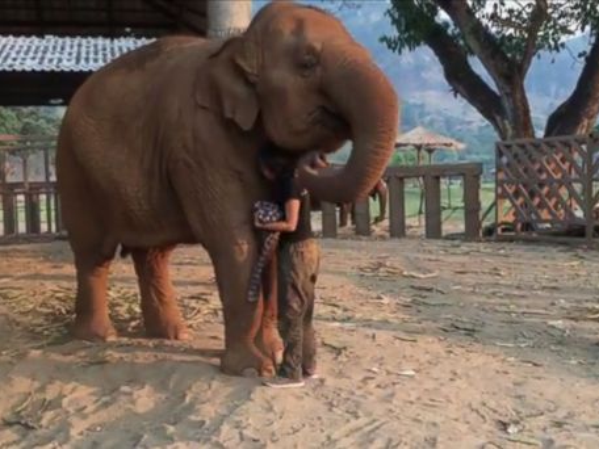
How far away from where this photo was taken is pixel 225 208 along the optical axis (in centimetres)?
481

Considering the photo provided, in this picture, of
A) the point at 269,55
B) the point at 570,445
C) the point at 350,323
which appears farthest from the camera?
the point at 350,323

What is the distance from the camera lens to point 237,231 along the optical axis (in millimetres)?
4791

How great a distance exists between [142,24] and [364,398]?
41.9 ft

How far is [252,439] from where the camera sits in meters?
4.07

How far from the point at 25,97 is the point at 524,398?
1668cm

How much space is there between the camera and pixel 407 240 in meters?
13.6

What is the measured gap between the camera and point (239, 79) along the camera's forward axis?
4.75m

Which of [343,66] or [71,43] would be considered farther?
[71,43]

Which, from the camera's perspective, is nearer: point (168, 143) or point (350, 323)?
point (168, 143)

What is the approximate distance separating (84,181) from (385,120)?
2.40 metres

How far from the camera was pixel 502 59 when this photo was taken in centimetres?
1609

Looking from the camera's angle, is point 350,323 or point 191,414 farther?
point 350,323

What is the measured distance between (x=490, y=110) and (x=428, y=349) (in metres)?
12.2

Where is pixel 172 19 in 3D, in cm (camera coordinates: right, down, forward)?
(-211, -342, 1557)

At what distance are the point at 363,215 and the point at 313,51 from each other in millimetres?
10921

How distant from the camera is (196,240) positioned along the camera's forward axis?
5.28m

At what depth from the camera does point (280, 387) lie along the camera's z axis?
180 inches

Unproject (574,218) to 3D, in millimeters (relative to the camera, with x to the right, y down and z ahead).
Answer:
(3922, -84, 13372)

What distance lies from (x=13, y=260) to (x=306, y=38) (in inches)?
290

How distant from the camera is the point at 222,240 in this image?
481cm

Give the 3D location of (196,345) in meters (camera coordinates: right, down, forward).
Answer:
(-0.62, 0.73, 5.61)

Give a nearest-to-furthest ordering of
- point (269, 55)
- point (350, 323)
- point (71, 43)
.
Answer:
point (269, 55)
point (350, 323)
point (71, 43)
